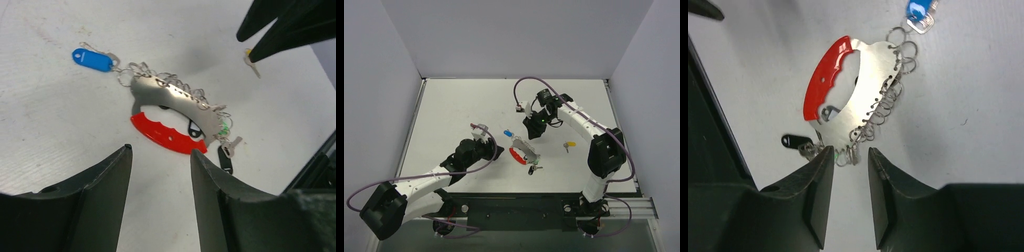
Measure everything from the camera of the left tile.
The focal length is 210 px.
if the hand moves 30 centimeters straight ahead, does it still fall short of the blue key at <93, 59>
No
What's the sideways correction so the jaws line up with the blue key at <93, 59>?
Left by 88 millimeters
